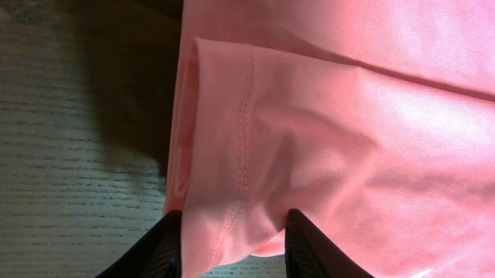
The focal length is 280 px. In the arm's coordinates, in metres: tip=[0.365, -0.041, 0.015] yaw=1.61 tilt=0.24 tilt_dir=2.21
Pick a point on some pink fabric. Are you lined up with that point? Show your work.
Pink fabric: pixel (335, 120)
Spot straight below the gripper: (222, 208)
Gap right in the image ≈ 0.049 m
Gap up in the image ≈ 0.029 m
Image right, in the arm's axes = (cos(yaw), sin(yaw)) = (cos(1.61), sin(1.61)) = (-0.039, 0.999)
Image up, in the arm's axes = (-sin(yaw), cos(yaw)) = (-0.999, -0.039)
Move = gap right × image right + gap up × image up = 0.049 × (-0.039, 0.999) + 0.029 × (-0.999, -0.039) = (-0.031, 0.048) m
New position = tip + move = (0.365, -0.041) + (-0.031, 0.048) = (0.334, 0.007) m
Distance to move = √((-0.031)² + 0.048²) = 0.057 m
Lined up (within 0.02 m)? 0.057 ≥ 0.02, so no
